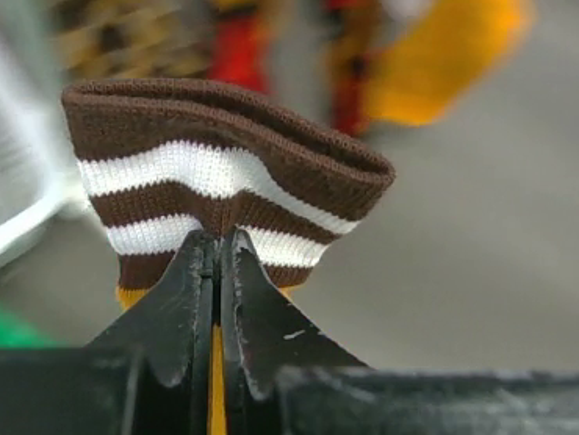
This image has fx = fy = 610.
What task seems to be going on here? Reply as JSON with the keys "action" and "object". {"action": "picking up or holding", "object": "striped knitted sock"}
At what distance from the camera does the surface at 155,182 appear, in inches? 5.1 inches
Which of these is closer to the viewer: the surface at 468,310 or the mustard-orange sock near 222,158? The mustard-orange sock near 222,158
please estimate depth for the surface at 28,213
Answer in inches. 14.7 inches
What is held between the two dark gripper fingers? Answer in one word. Sock
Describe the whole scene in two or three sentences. A dark two-fingered gripper is pinching a knitted item with a brown cuff, white stripes and a mustard-yellow part below. Behind it is a plain grey surface, with blurry patterned, red and yellow-orange items near the top. A white object is partly visible at the left edge, with a patch of green below it.
